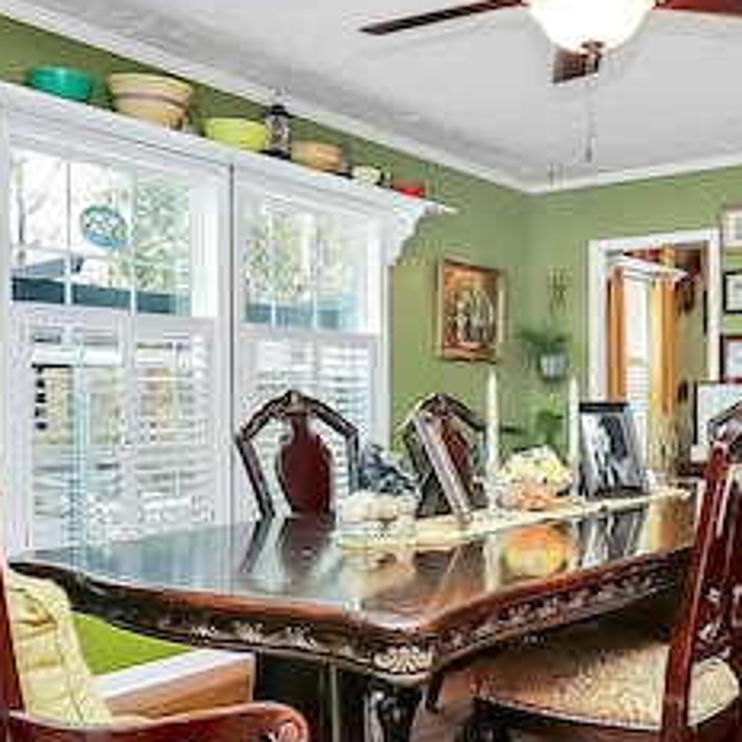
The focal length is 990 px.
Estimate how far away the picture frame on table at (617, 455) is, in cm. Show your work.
Edge pixels: (613, 400), (613, 498)
Real size ≈ 32.5 cm
Apparent size = 498 - 400 = 98 px
Depth = focal length * real size / apparent size = 990 * 32.5 / 98 = 328.3 cm
